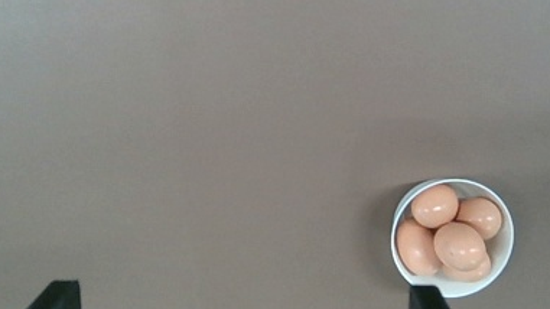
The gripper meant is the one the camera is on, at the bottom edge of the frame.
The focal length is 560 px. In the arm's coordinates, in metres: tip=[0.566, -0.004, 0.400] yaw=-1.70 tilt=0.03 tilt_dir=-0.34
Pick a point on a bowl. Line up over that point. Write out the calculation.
Bowl: pixel (500, 249)
Spot straight below the gripper: (269, 119)
Offset right in the picture ~ 0.222 m
Offset up in the picture ~ -0.126 m
Picture right, in the arm's axes = (cos(yaw), sin(yaw)) = (cos(-1.70), sin(-1.70)) = (-0.129, -0.992)
Picture up, in the arm's axes = (-sin(yaw), cos(yaw)) = (0.992, -0.129)
Move = offset right * picture right + offset up * picture up = 0.222 * (-0.129, -0.992) + (-0.126) * (0.992, -0.129) = (-0.154, -0.204) m
Goal = tip + move = (0.566, -0.004) + (-0.154, -0.204) = (0.412, -0.208) m
Length of the move = sqrt((-0.154)**2 + (-0.204)**2) = 0.256 m
Lined up before moving (within 0.02 m)? 0.256 >= 0.02, so no
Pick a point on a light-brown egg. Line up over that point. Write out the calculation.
Light-brown egg: pixel (458, 241)
Spot straight below the gripper: (269, 119)
Offset right in the picture ~ 0.174 m
Offset up in the picture ~ -0.110 m
Picture right, in the arm's axes = (cos(yaw), sin(yaw)) = (cos(-1.70), sin(-1.70)) = (-0.129, -0.992)
Picture up, in the arm's axes = (-sin(yaw), cos(yaw)) = (0.992, -0.129)
Move = offset right * picture right + offset up * picture up = 0.174 * (-0.129, -0.992) + (-0.110) * (0.992, -0.129) = (-0.132, -0.158) m
Goal = tip + move = (0.566, -0.004) + (-0.132, -0.158) = (0.434, -0.162) m
Length of the move = sqrt((-0.132)**2 + (-0.158)**2) = 0.206 m
Lined up before moving (within 0.02 m)? 0.206 >= 0.02, so no
